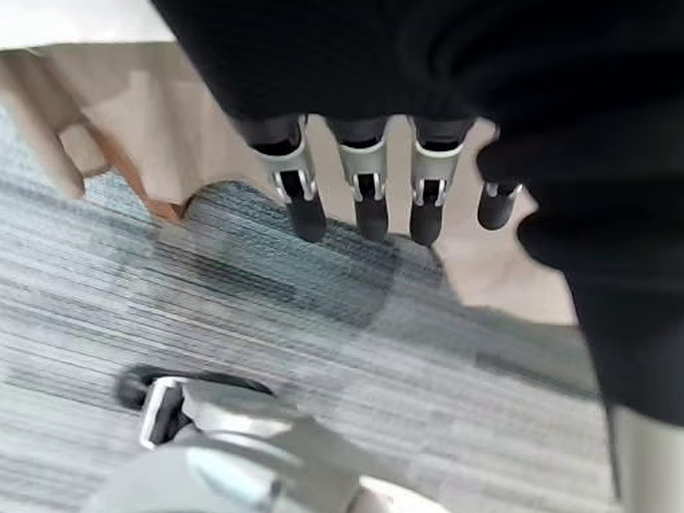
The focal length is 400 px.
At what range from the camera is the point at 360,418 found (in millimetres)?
582

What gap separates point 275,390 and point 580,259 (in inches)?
21.98

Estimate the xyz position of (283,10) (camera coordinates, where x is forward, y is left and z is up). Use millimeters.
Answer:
(65, 9, 37)

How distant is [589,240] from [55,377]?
0.624 metres

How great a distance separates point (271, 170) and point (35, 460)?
562mm

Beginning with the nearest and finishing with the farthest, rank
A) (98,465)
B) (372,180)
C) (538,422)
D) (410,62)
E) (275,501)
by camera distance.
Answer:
1. (410,62)
2. (372,180)
3. (275,501)
4. (98,465)
5. (538,422)

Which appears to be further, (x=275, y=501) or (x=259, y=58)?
(x=275, y=501)

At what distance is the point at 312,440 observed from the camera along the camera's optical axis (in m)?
0.266

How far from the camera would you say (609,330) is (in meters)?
0.063

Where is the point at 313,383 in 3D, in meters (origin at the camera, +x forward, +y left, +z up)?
(0.580, 0.039, -0.183)

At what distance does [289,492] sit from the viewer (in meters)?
0.205

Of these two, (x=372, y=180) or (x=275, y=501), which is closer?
(x=372, y=180)

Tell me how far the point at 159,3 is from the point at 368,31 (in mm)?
34

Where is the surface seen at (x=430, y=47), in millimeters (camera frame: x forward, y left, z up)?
(61, -13, 31)

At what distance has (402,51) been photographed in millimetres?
65

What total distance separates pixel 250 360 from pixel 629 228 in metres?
0.563

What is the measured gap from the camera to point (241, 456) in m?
0.223

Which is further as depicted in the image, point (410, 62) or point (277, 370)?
point (277, 370)

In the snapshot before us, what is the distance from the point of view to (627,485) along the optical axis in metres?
0.071

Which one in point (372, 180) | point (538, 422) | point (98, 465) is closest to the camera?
point (372, 180)

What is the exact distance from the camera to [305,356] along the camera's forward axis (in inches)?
23.01

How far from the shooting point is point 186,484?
0.206 metres
